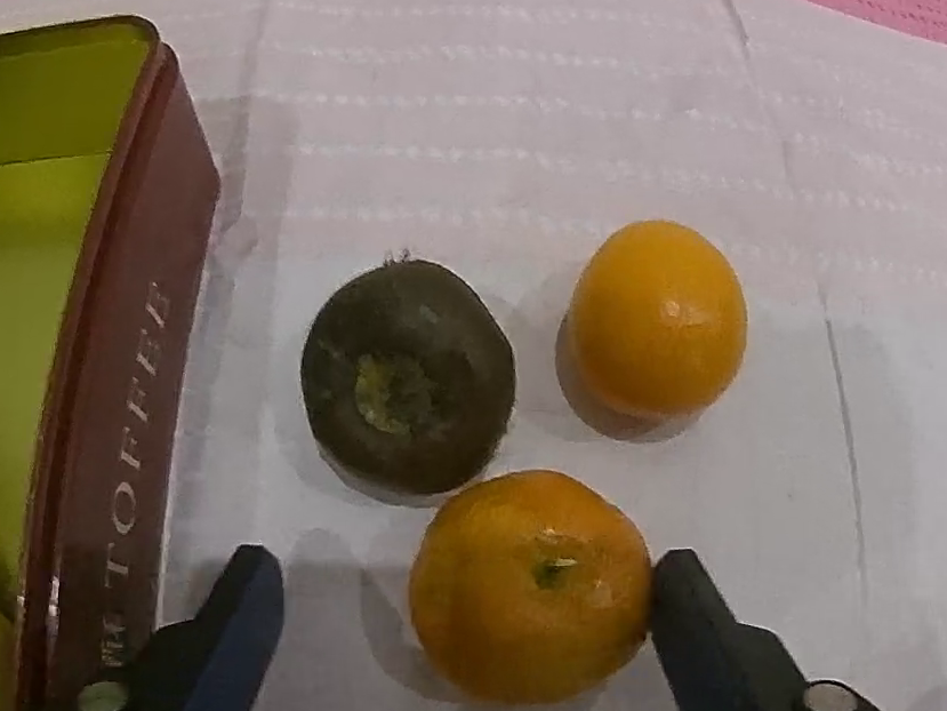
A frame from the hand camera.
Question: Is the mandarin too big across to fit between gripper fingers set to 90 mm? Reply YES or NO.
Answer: NO

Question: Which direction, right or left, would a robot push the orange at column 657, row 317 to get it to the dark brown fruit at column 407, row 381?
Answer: left

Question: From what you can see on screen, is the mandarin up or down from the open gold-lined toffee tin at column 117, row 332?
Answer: down

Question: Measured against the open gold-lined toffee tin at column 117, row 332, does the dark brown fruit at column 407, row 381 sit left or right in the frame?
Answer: right

